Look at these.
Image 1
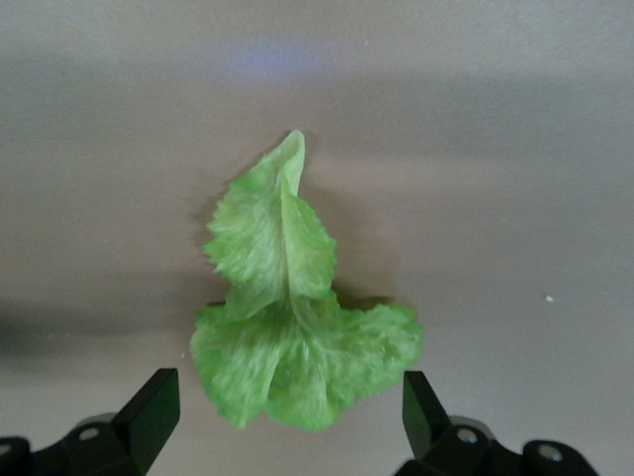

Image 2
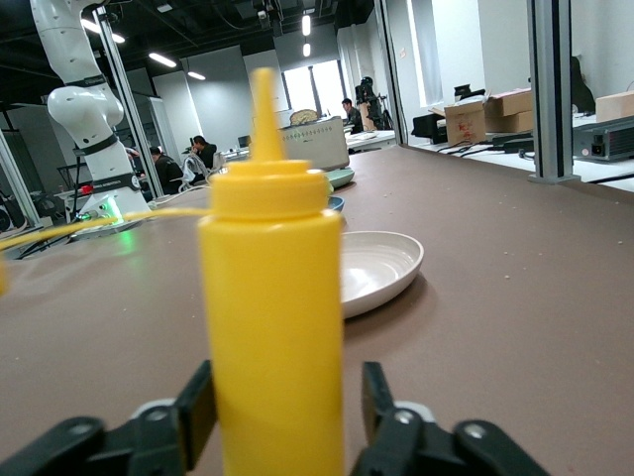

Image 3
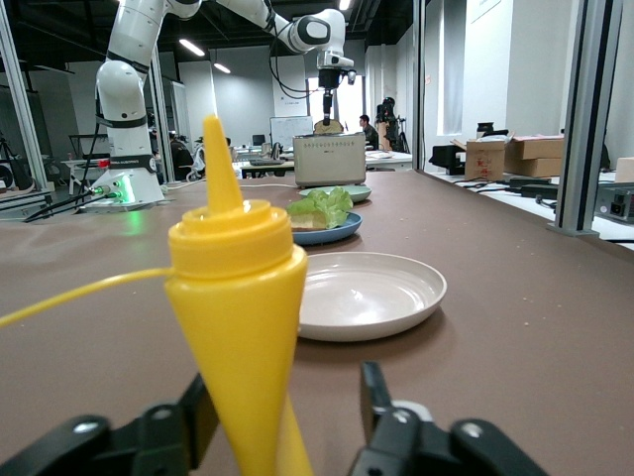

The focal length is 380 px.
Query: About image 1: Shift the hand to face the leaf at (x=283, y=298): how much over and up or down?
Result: left 0.3 inches / up 1.1 inches
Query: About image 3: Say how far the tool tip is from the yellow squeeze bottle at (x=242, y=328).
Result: 2.8 inches
